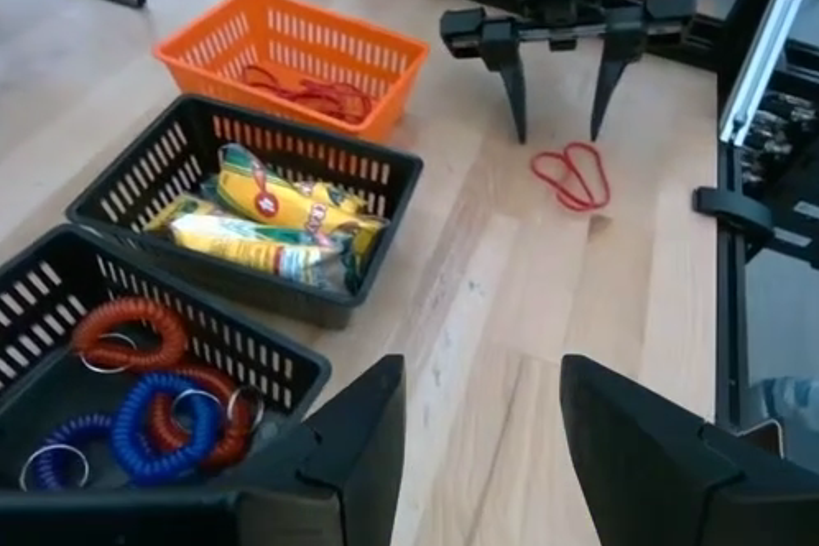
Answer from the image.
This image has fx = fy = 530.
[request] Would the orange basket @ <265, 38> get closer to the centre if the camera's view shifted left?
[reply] yes
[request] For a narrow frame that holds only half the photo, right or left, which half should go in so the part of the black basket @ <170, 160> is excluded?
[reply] right
